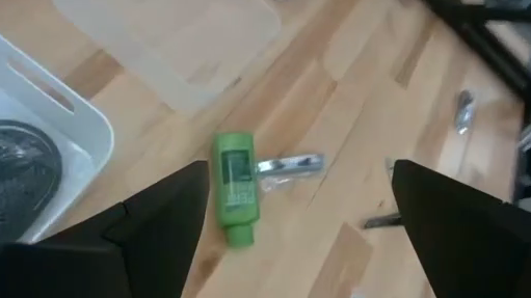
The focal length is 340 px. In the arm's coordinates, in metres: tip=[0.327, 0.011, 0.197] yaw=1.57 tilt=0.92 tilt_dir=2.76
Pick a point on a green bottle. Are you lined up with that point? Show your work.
Green bottle: at (234, 188)
Going straight down, the gripper lands at: (178, 245)
Gap right in the picture ≈ 0.036 m
Gap up in the picture ≈ 0.045 m
Picture right, in the arm's axes = (cos(yaw), sin(yaw)) = (cos(1.57), sin(1.57)) = (0.001, 1.000)
Picture up, in the arm's axes = (-sin(yaw), cos(yaw)) = (-1.000, 0.001)
Move = gap right × picture right + gap up × picture up = 0.036 × (0.001, 1.000) + 0.045 × (-1.000, 0.001) = (-0.045, 0.036) m
New position = tip + move = (0.327, 0.011) + (-0.045, 0.036) = (0.282, 0.047) m
Distance to move = √((-0.045)² + 0.036²) = 0.058 m
Lined up (within 0.02 m)? 0.058 ≥ 0.02, so no
